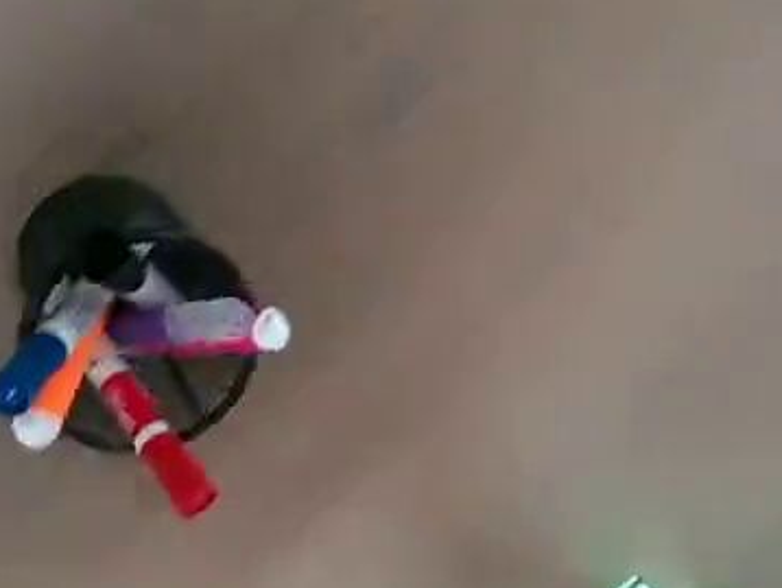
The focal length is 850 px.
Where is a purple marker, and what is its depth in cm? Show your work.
Pixel: (215, 326)
Edges: (197, 301), (200, 356)
Span in the image = sqrt((200 - 197)^2 + (356 - 301)^2) = 55 px
Actual span: about 2.0 cm
Distance from the camera = focal length * actual span / span in the image = 850 * 2.0 / 55 = 30.9 cm
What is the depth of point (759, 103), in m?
0.467
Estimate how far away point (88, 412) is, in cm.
32.6
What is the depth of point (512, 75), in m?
0.412
